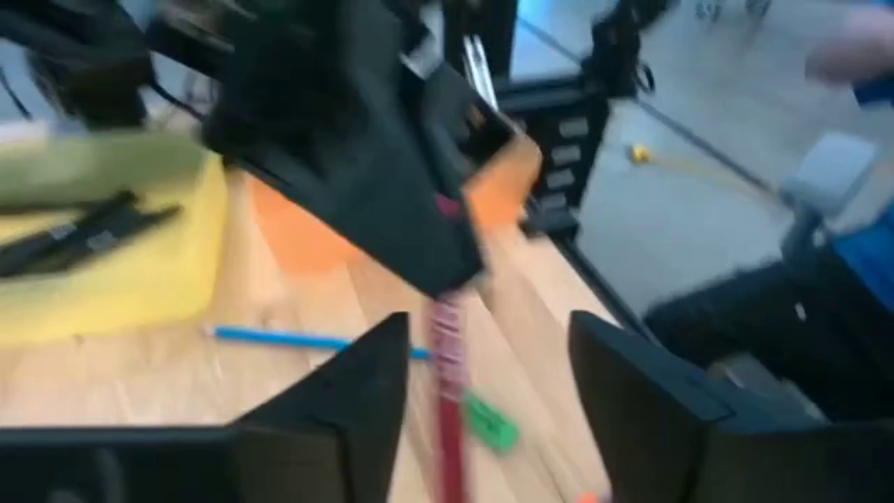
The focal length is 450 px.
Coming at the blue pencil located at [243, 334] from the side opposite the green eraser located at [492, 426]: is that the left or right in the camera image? left
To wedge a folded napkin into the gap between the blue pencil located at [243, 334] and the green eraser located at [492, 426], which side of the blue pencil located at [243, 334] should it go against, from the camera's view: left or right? right
